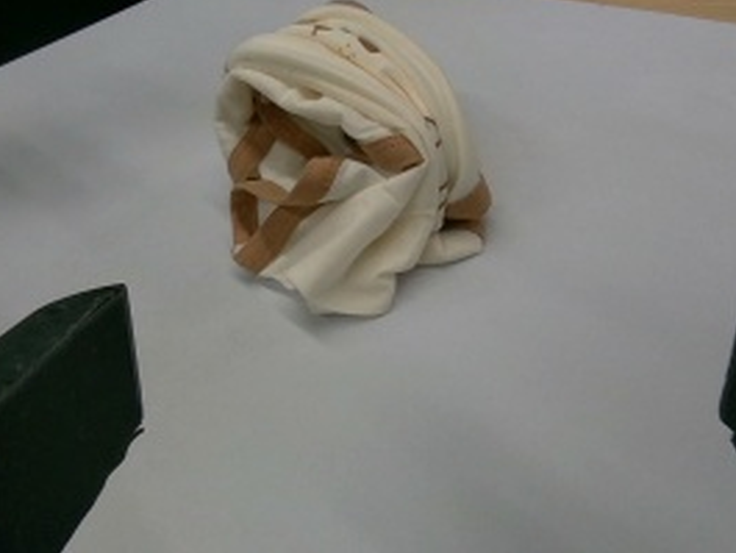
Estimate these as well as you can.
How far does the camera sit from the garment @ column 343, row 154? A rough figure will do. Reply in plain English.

Its depth is about 23cm.

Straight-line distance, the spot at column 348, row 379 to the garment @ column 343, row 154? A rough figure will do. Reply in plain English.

Just about 9cm.

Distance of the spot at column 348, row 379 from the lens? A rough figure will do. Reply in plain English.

It's roughly 20cm from the lens.

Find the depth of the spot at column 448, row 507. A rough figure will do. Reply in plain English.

16cm or so.

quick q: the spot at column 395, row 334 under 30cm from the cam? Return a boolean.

true

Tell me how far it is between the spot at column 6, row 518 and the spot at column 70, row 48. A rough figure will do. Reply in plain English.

54cm

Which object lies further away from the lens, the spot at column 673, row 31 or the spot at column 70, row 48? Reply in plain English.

The spot at column 70, row 48 lies farther out.

